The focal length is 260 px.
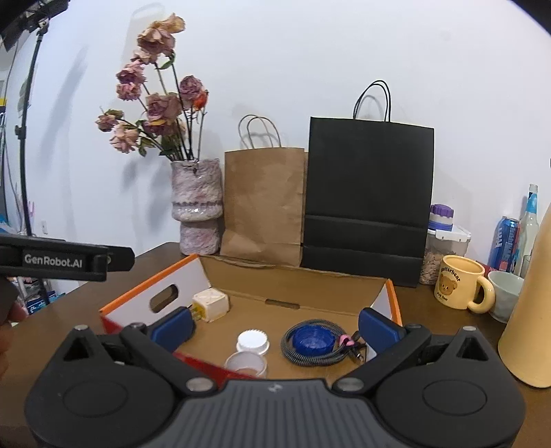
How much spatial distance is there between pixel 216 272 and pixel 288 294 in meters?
0.14

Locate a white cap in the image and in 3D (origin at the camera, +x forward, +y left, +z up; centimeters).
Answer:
(252, 342), at (30.5, 3.1, -11.6)

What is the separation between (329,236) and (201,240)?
12.33 inches

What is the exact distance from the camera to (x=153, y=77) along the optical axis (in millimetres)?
622

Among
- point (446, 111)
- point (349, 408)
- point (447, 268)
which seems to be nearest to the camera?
point (349, 408)

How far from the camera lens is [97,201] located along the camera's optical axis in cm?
84.9

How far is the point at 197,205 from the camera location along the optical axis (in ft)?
1.89

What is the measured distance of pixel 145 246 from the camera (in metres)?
0.83

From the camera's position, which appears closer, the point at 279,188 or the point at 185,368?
the point at 185,368

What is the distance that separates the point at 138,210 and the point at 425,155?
857 millimetres

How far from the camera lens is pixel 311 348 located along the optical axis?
0.955 feet

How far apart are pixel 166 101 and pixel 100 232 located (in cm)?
73.7

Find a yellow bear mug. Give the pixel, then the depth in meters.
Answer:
(460,287), 0.375 meters

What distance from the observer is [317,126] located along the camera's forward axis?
0.46 metres

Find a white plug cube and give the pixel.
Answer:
(210, 304)

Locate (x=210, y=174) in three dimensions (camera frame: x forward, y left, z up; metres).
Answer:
(0.574, 0.157, 0.176)

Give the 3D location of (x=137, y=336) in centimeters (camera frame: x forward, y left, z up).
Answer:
(7.6, 4.9, -3.0)

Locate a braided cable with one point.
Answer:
(310,360)

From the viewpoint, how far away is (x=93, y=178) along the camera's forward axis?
0.82 m

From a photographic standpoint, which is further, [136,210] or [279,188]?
[136,210]

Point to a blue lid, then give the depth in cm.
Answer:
(312,338), 30.8 cm

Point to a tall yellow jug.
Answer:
[530,310]

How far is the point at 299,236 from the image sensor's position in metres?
0.57
